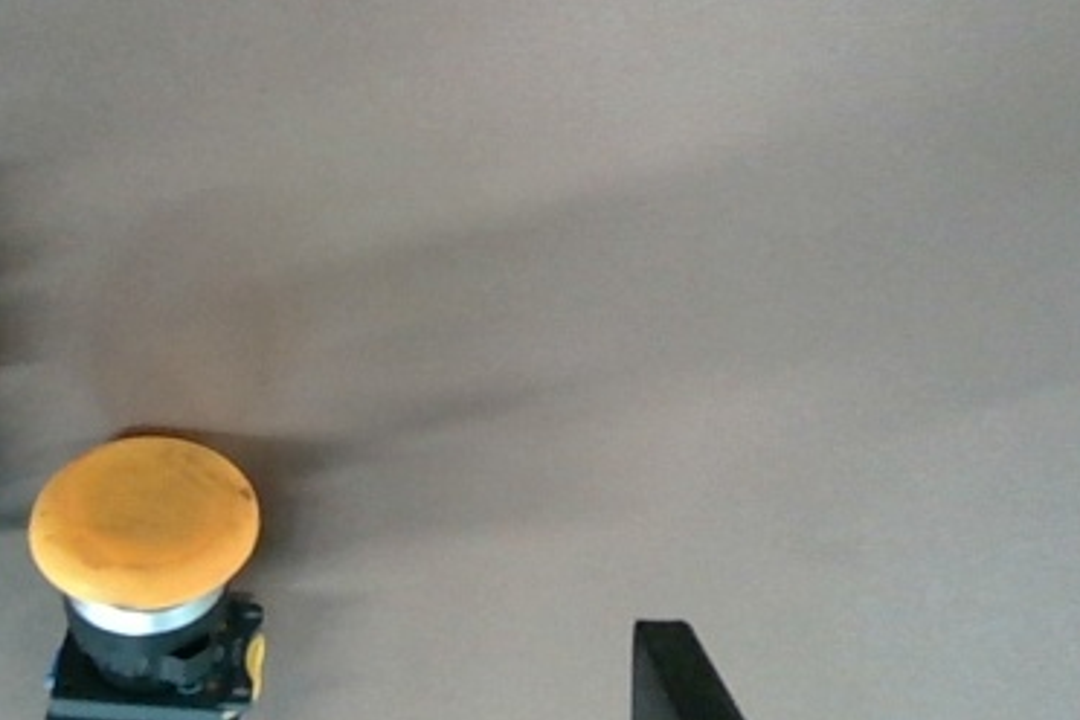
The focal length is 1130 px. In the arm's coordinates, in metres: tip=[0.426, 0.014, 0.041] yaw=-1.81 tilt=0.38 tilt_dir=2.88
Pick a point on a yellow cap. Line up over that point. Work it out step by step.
Yellow cap: pixel (146, 524)
Where the gripper would land: (323, 434)
Gap right in the picture ≈ -0.029 m
Gap up in the picture ≈ 0.000 m
Picture right, in the arm's axes = (cos(yaw), sin(yaw)) = (cos(-1.81), sin(-1.81)) = (-0.237, -0.972)
Picture up, in the arm's axes = (-sin(yaw), cos(yaw)) = (0.972, -0.237)
Move = gap right · picture right + gap up · picture up = -0.029 · (-0.237, -0.972) + 0.000 · (0.972, -0.237) = (0.007, 0.028) m
Goal = tip + move = (0.426, 0.014) + (0.007, 0.028) = (0.433, 0.042) m
Distance to move = √(0.007² + 0.028²) = 0.029 m
Lined up before the move (within 0.02 m)? 0.029 ≥ 0.02, so no
